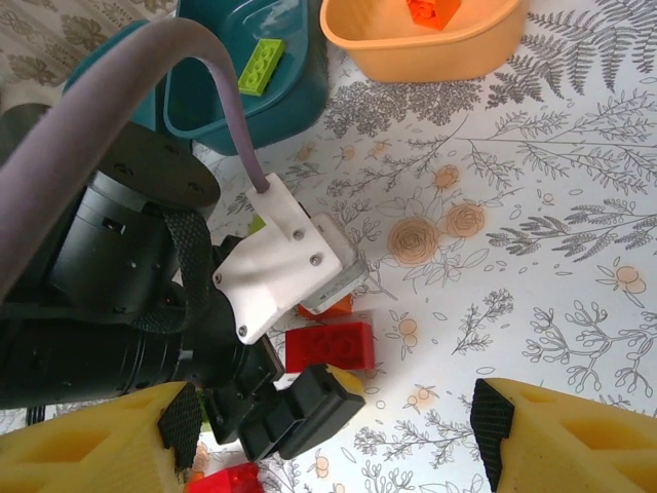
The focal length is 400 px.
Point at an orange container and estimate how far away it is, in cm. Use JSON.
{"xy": [393, 50], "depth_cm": 29.9}
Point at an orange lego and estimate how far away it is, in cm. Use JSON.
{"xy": [434, 14], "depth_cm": 34.2}
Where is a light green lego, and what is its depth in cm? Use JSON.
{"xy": [265, 57], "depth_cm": 42.4}
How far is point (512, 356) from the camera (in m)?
0.253
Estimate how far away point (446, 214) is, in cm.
30.2
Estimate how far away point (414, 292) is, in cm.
29.5
